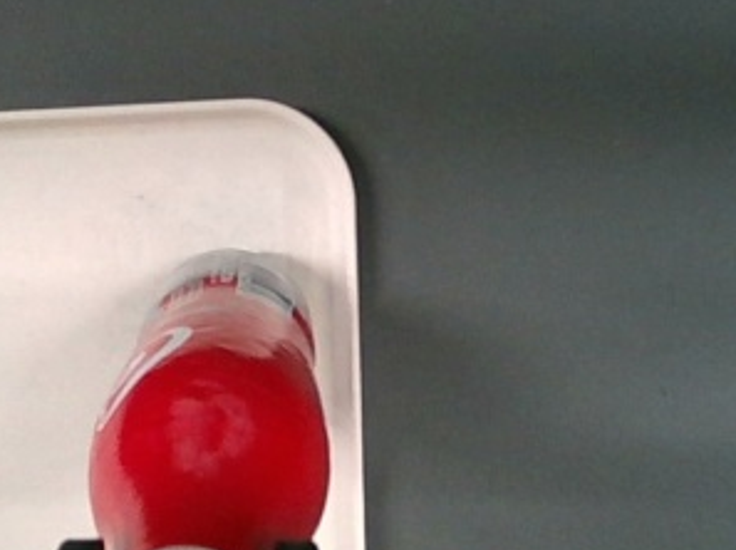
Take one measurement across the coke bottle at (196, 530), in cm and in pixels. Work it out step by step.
Real size ≈ 3.9 cm
Opposite edges: (98, 529), (314, 533)
Apparent size = √((314 - 98)² + (533 - 529)²) = 216 px
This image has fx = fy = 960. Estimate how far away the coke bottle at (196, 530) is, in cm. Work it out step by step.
Depth = focal length · real size / apparent size = 960 · 3.9 / 216 = 17.3 cm
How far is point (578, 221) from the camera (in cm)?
30.9
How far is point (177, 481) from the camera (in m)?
0.16
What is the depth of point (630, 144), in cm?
30.5
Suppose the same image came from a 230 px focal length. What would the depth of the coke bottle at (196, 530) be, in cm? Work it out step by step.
Depth = focal length · real size / apparent size = 230 · 3.9 / 216 = 4.2 cm
